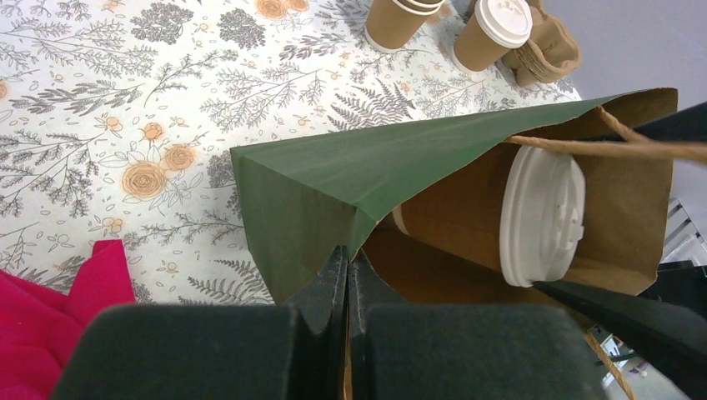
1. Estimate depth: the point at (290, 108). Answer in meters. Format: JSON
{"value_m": 0.443}
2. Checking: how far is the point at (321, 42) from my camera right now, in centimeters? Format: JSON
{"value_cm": 49.2}
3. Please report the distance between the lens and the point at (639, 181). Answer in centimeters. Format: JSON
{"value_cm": 22.7}
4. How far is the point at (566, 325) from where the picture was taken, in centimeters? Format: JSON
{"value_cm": 3.3}
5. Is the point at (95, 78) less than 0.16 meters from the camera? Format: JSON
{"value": false}
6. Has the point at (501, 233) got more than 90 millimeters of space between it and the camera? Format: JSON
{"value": true}
